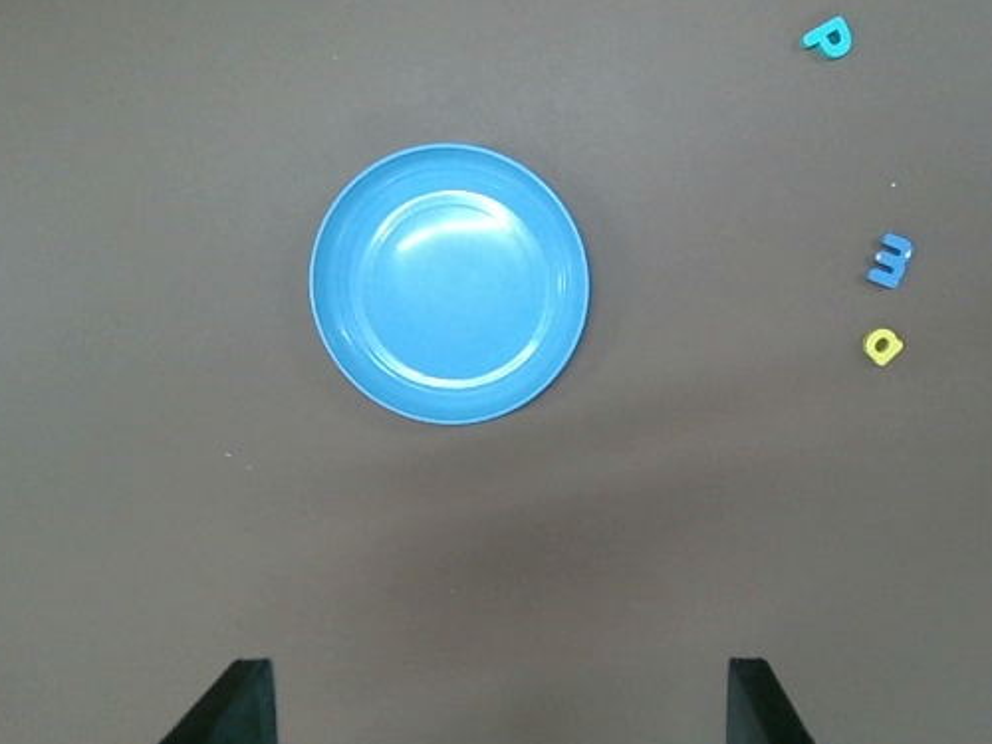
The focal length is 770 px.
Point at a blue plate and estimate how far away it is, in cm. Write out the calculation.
Pixel: (451, 276)
Opposite edges: (310, 284), (588, 284)
Span in pixels = 588 - 310 = 278 px
Real span ≈ 19.7 cm
Distance from the camera = focal length · real span / span in pixels = 770 · 19.7 / 278 = 54.6 cm
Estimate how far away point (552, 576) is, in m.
0.608
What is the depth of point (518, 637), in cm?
61.6
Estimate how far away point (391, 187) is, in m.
0.545
